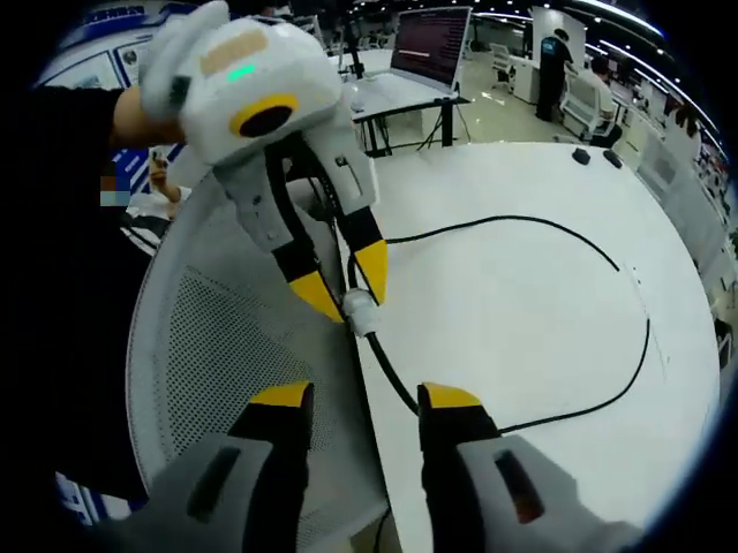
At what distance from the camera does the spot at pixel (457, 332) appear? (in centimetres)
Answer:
30.4 centimetres
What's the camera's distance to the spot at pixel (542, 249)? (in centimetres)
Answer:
34.4 centimetres
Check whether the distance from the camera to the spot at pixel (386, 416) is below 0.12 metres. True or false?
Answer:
False
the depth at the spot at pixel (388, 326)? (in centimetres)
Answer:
32.4 centimetres
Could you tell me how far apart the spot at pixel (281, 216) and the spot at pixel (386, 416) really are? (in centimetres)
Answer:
25.4 centimetres
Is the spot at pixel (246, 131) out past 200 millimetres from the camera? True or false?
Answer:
False
